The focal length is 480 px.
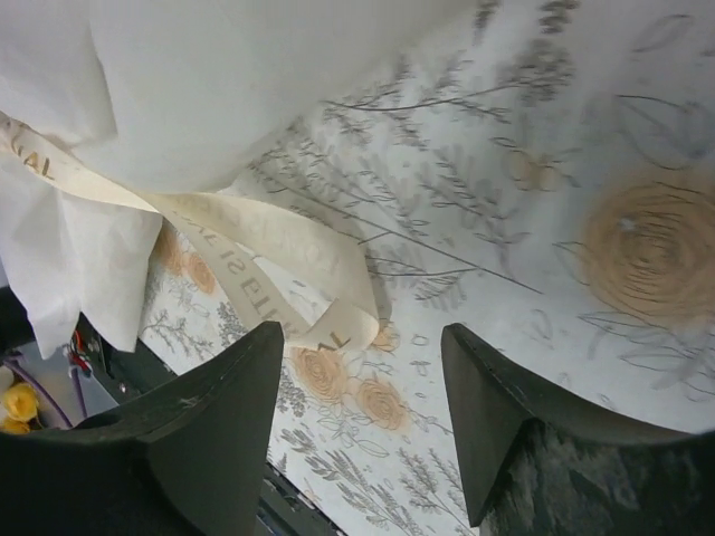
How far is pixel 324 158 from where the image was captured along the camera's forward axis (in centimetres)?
20.8

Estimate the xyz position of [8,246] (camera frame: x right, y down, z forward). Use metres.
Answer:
(-0.231, -0.014, 0.321)

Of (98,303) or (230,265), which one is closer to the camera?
(230,265)

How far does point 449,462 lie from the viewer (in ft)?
0.705

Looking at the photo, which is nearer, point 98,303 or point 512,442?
point 512,442

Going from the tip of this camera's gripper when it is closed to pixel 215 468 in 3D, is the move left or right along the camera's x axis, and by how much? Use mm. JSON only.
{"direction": "left", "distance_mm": 26}

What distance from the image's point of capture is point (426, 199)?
7.11 inches

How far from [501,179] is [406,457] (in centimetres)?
14.4

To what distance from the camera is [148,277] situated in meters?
0.364

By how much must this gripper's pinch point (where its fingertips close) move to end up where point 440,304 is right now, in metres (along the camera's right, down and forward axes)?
(0.032, -0.006, 0.042)

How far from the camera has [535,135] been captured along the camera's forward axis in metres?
0.147

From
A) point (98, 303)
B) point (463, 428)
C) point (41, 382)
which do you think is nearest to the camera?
point (463, 428)

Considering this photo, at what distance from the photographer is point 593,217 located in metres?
0.143

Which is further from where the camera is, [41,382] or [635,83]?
[41,382]

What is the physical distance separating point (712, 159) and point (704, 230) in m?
0.019

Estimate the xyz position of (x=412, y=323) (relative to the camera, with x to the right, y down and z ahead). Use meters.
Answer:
(0.023, 0.023, 0.204)

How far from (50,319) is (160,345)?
80 mm

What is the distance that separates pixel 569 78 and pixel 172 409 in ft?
0.433

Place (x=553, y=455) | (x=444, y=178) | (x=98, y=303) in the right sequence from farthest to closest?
(x=98, y=303) > (x=444, y=178) > (x=553, y=455)

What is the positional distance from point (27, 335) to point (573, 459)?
537 millimetres

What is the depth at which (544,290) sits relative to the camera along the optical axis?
16.1 cm

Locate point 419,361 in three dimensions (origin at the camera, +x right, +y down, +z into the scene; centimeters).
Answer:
(2.7, 4.0, 20.8)

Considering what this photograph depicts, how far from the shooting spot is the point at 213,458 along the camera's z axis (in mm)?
83

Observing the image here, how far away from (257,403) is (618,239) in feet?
0.366

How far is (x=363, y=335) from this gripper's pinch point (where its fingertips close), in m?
0.071

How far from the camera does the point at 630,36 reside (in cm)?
12.3

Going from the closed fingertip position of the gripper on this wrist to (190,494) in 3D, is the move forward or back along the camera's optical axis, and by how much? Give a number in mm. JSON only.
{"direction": "back", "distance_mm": 77}
